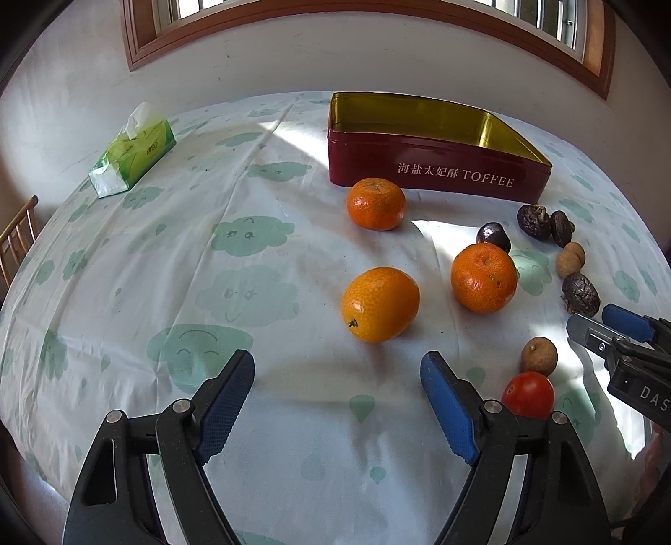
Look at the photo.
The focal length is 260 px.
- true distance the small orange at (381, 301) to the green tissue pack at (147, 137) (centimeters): 40.7
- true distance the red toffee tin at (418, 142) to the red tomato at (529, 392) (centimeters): 18.5
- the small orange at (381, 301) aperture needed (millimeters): 40
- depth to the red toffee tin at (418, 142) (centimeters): 17.4
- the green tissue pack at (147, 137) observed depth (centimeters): 26.1
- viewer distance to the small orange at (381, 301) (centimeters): 11.5
